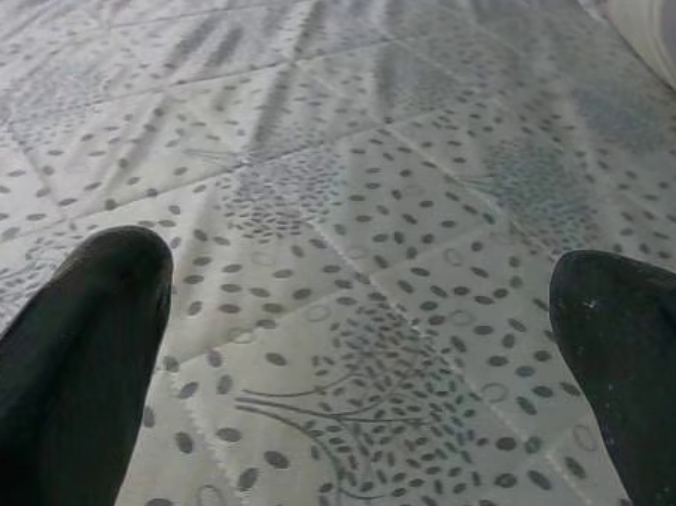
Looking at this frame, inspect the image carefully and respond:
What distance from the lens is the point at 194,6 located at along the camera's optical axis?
0.49 metres

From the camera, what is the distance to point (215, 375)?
236mm

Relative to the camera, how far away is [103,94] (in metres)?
0.38

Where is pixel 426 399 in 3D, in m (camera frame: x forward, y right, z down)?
(0.239, 0.034, 0.056)

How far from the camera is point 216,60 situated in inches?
16.84

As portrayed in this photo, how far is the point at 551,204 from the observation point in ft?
1.14

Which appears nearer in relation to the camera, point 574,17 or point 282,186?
point 282,186

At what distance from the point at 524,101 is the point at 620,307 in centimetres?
38.4

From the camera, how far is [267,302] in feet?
0.87

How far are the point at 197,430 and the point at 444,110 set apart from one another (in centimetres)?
27.7

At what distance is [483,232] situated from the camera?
0.32m

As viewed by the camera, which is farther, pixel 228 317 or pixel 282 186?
pixel 282 186

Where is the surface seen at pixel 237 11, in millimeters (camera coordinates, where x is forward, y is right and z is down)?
(496, -83, -201)

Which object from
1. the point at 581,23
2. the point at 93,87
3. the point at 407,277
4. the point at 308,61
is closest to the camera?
the point at 407,277

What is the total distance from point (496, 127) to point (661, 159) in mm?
113

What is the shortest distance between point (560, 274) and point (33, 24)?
463 millimetres

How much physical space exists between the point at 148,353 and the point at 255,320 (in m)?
0.16

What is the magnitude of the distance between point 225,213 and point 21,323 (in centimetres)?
23.7

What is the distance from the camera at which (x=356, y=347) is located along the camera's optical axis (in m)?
0.25

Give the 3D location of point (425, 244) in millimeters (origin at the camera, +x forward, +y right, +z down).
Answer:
(304, 43, -4)

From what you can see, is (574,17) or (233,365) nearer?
(233,365)

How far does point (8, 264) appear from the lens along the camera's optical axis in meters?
0.27

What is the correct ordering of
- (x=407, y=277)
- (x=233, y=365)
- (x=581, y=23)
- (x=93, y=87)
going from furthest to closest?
(x=581, y=23) > (x=93, y=87) > (x=407, y=277) > (x=233, y=365)
